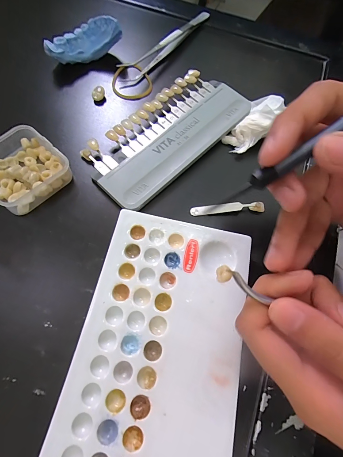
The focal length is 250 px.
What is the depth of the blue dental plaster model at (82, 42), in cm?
23.5
